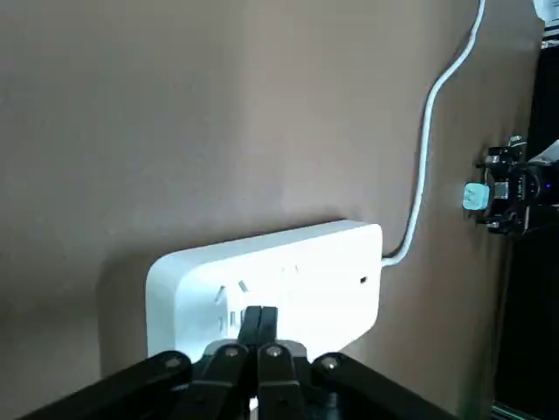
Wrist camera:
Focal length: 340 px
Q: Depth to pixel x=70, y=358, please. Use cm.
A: 13.6
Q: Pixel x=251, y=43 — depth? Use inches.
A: 7.4
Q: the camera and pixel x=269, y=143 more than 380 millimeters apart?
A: no
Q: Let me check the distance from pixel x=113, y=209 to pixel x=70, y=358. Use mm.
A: 62
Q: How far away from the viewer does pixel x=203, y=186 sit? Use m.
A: 0.175
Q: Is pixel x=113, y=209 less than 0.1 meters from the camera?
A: no
